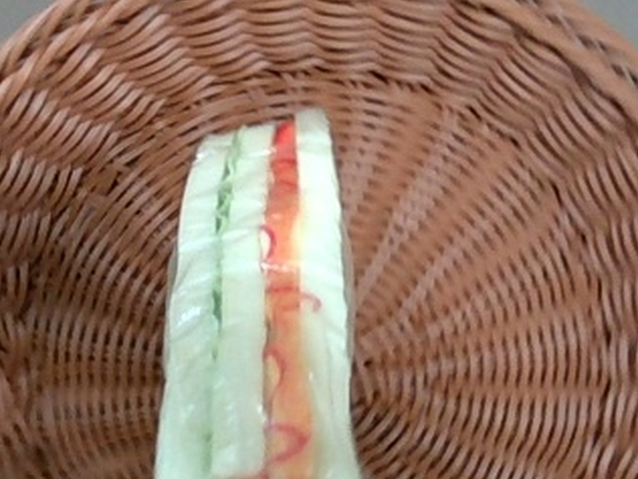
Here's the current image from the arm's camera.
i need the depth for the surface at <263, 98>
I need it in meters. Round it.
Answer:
0.29 m
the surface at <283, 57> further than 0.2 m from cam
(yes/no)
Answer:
Yes
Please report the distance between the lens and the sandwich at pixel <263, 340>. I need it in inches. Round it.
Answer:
8 in
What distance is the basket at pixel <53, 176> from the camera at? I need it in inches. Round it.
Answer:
11 in
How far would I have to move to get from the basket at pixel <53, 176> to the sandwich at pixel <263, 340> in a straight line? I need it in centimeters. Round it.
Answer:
12 cm
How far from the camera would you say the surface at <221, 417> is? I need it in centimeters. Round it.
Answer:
19 cm
